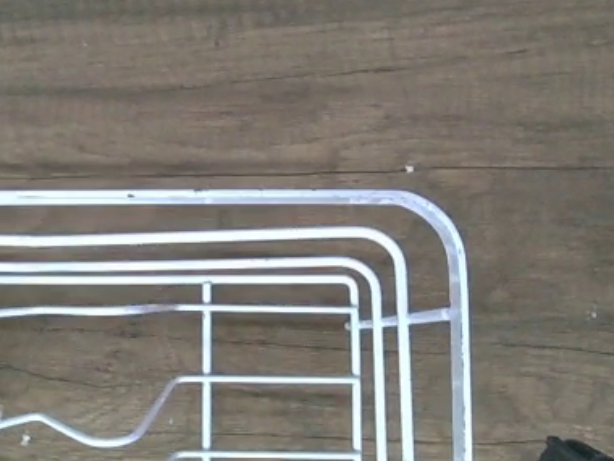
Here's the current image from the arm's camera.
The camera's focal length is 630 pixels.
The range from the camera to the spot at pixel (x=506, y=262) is 11.8 in.
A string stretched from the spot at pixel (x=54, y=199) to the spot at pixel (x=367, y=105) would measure 6.0 in.
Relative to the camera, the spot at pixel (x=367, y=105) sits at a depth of 12.1 in.
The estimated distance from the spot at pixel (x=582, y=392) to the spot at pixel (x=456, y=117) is 5.3 in.
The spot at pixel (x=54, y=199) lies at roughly 10.9 in from the camera.
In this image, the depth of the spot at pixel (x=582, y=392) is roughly 11.5 in.
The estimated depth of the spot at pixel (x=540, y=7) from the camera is 12.6 in.
